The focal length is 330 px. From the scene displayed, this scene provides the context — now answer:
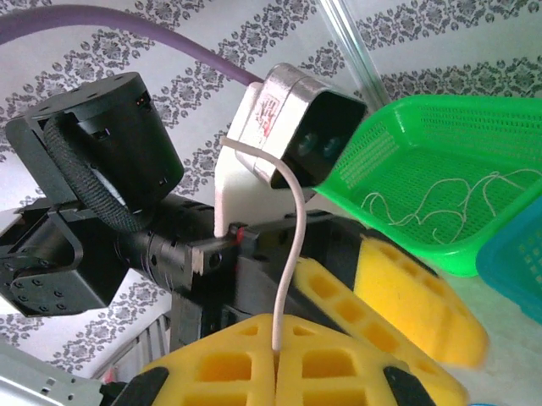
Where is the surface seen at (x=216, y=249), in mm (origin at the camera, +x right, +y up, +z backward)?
(-21, -16, -128)

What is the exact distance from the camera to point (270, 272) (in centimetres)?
11.0

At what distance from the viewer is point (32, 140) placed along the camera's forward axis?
15.7 centimetres

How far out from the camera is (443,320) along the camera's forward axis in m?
0.133

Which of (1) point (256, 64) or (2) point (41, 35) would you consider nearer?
(2) point (41, 35)

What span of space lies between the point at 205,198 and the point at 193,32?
331 millimetres

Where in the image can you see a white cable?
(292, 255)

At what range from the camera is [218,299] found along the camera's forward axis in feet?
0.416

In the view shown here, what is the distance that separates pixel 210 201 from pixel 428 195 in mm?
440

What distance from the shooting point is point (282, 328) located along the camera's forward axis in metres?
0.078

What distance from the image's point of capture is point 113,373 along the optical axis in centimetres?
68.8

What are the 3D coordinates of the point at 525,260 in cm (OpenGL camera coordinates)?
(23.8, -5.0, -30.8)

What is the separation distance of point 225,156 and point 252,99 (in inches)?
1.00

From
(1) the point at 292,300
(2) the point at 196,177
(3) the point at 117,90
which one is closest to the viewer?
(1) the point at 292,300

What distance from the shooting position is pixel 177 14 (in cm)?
61.3

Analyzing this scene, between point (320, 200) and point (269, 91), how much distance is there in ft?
2.026

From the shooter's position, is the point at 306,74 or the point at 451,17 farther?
the point at 451,17

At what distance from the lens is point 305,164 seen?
0.138 metres
